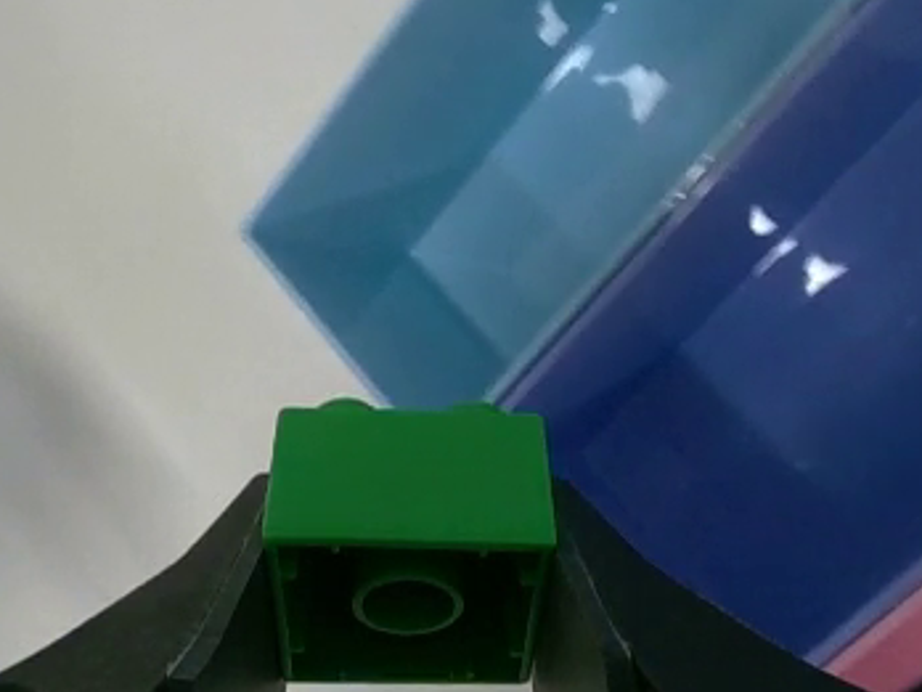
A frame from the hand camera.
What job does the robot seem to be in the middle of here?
Sorting toy bricks into bins
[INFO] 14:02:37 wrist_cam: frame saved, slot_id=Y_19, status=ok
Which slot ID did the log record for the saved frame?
The log recorded the slot ID as Y_19.
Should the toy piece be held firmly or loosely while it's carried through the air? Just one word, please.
Firmly
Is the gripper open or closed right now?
The gripper is closed around the object it's holding.
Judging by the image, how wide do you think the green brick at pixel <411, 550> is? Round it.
3 cm
